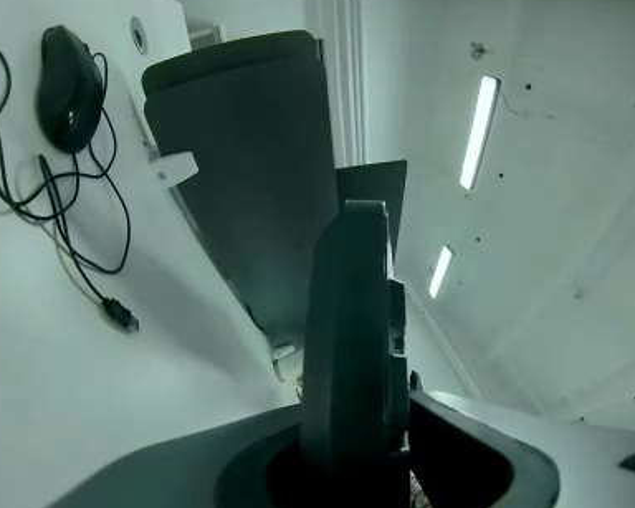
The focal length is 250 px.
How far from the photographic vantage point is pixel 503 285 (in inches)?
117.22

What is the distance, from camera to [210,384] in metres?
0.294

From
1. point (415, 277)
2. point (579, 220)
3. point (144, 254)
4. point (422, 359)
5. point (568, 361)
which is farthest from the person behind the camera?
point (415, 277)

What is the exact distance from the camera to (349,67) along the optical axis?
248.6cm

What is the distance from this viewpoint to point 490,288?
329.1 cm

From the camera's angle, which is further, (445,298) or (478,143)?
(445,298)

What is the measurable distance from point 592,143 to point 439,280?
2965mm

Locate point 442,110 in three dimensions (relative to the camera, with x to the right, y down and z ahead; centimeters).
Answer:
(161.5, -203.6, 291.7)

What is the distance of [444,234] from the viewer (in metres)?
3.945

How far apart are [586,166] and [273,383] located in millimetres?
2897

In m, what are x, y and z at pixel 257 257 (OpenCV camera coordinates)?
(-0.113, 0.006, 0.473)

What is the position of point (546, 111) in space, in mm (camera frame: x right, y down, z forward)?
(2139, -1493, 1640)

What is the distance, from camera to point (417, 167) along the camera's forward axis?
369.3cm

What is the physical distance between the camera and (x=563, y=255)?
192.4 cm

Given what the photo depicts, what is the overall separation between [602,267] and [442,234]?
8.621 ft

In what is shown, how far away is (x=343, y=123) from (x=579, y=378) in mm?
4499

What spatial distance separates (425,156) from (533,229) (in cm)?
199.8

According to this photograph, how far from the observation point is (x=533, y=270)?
2392 millimetres

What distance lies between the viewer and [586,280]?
166.2cm

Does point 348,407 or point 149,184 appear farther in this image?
point 149,184

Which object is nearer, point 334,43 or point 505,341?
point 334,43

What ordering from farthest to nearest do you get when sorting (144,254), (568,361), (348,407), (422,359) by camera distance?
(422,359) → (568,361) → (144,254) → (348,407)

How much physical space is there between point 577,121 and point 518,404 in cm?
438.4
